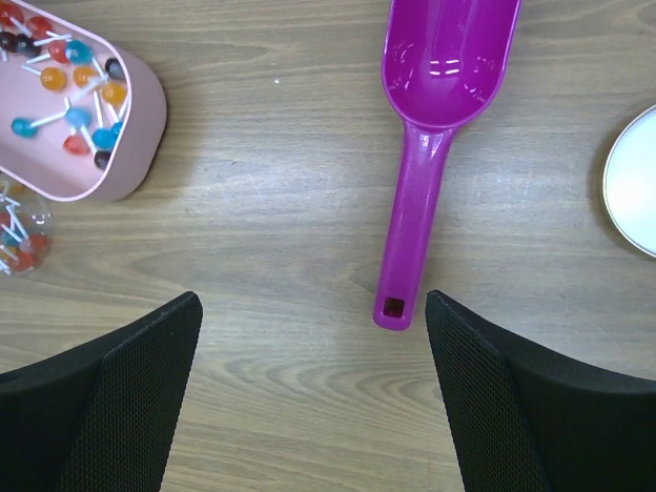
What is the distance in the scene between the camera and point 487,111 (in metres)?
0.23

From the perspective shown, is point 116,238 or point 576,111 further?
point 116,238

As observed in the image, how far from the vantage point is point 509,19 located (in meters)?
0.19

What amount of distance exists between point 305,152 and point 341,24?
7.9cm

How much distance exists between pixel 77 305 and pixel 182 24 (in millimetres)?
215

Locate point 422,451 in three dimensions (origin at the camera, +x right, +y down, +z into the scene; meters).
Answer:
(0.058, 0.128, 0.254)

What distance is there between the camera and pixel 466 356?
0.350 feet

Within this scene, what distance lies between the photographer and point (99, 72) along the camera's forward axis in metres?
0.28

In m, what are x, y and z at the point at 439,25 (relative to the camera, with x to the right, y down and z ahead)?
(0.058, -0.115, 0.213)

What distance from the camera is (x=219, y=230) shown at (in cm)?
27.5

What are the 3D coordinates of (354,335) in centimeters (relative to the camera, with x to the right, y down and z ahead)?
(1.7, 5.6, 25.9)

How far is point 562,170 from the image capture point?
22.5cm

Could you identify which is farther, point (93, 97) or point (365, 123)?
point (93, 97)

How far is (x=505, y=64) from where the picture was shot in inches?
7.58

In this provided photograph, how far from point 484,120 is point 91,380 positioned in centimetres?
22.5

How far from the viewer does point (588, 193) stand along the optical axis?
0.731 ft

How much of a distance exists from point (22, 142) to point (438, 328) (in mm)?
335

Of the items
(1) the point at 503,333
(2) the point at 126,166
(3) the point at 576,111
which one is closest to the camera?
(1) the point at 503,333

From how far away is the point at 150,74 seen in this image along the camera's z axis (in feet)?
0.86

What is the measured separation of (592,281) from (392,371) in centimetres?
12.4

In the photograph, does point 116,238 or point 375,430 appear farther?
point 116,238

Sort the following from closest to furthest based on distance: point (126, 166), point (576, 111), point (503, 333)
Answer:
1. point (503, 333)
2. point (576, 111)
3. point (126, 166)

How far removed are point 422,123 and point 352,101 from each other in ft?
0.22
